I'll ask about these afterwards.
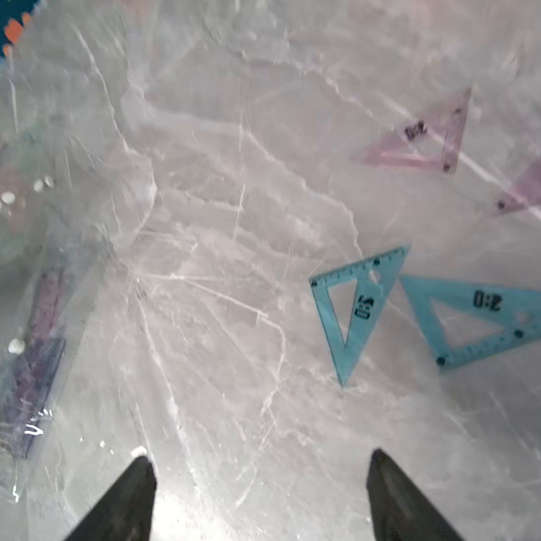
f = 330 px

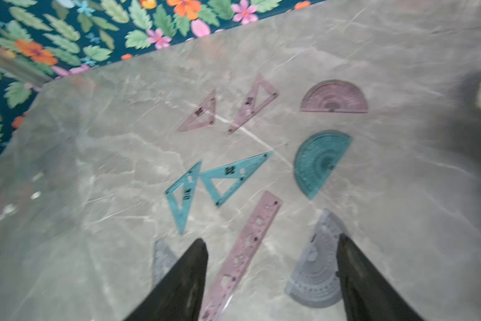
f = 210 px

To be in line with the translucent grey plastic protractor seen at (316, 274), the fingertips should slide 6 cm right.
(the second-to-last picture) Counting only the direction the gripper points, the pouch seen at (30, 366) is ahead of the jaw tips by 19 cm.
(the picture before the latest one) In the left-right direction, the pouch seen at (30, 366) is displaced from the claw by 22 cm left.
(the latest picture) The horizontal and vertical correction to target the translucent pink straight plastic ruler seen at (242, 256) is 3 cm left and 17 cm down.
